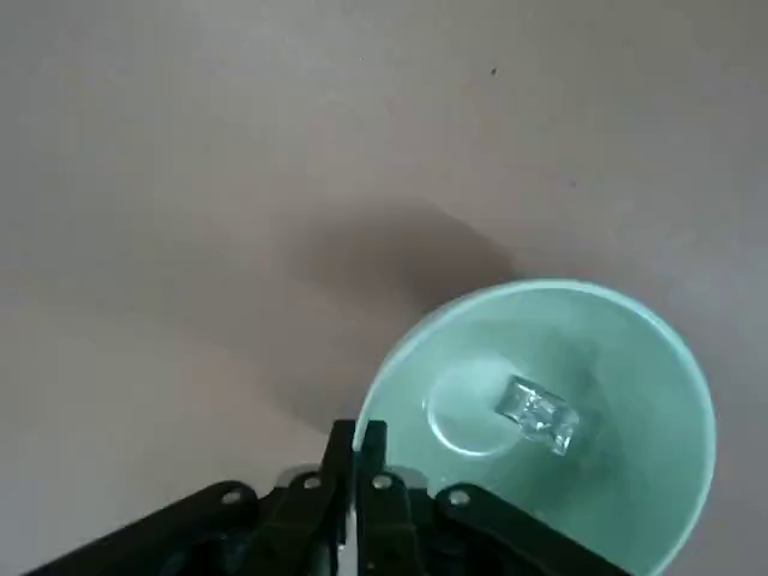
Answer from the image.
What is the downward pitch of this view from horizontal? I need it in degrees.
76

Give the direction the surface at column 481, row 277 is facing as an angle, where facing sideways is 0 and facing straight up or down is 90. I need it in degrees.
90

